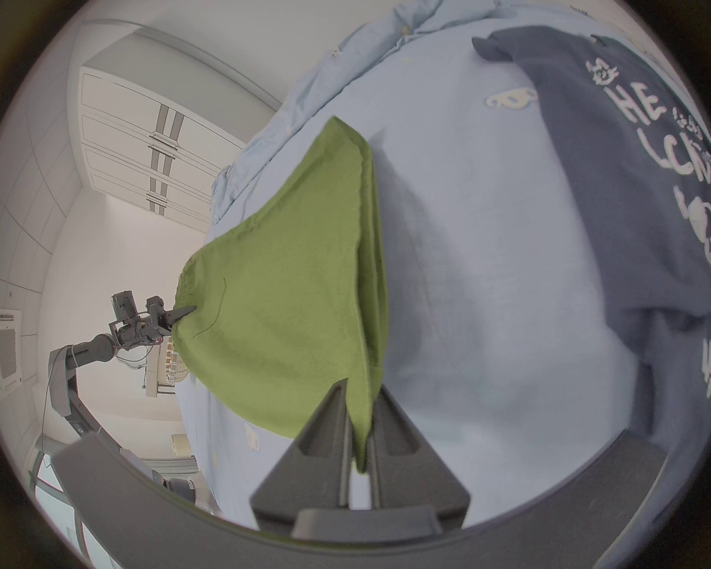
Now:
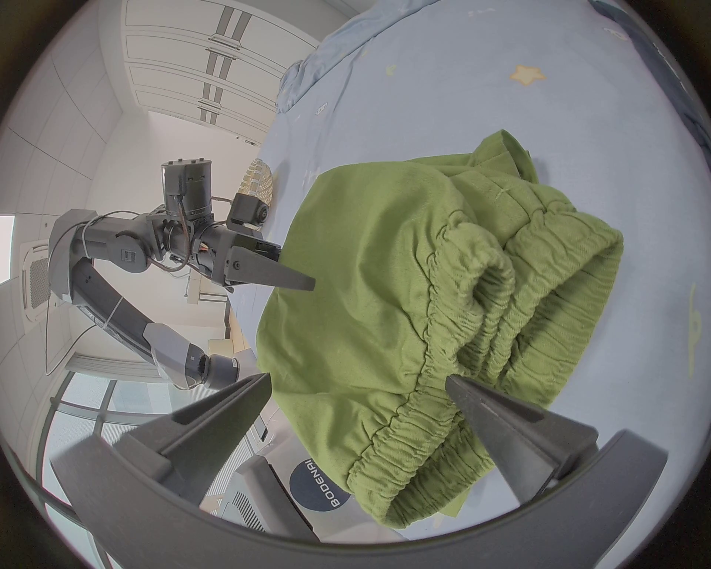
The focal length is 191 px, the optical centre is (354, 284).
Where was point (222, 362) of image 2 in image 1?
[179, 484]
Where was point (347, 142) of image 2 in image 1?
hidden
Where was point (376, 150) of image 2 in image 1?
hidden
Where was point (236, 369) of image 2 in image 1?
[192, 490]
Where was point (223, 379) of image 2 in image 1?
[184, 499]
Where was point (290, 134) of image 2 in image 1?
hidden
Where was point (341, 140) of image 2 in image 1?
hidden
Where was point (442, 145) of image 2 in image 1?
hidden
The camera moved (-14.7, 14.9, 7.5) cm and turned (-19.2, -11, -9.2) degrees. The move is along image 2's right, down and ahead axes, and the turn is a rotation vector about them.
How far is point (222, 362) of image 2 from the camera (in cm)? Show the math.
Match in image 1: (179, 484)
Lens distortion: too large to triangulate
Depth by eye ~ 36.8 cm
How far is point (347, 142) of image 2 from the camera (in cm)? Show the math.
Match in image 1: hidden, so can't triangulate
Depth by eye ~ 25.4 cm
